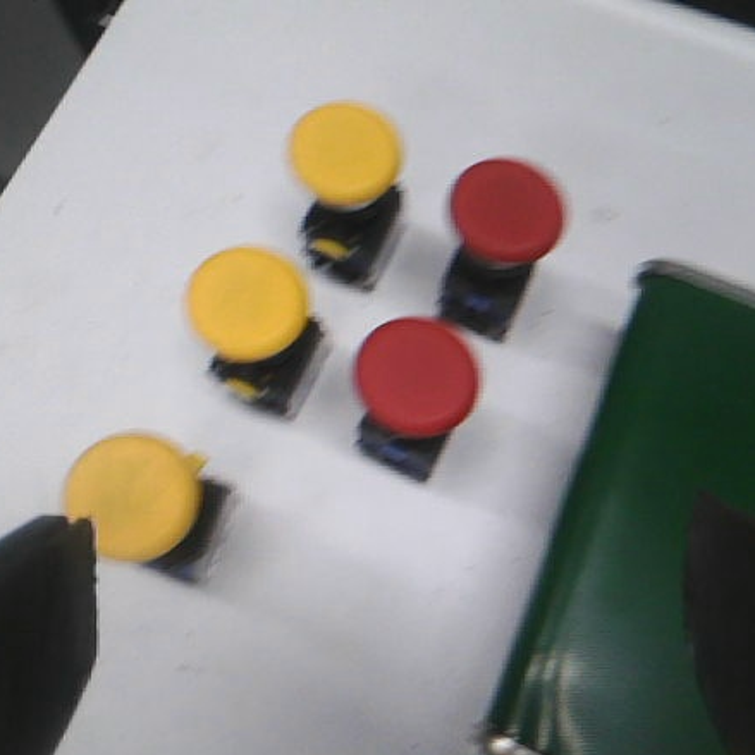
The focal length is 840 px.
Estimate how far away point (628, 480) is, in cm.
24.5
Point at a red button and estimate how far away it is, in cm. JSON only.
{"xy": [415, 374], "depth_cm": 24.8}
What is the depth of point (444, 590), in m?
0.301
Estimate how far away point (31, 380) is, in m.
0.324
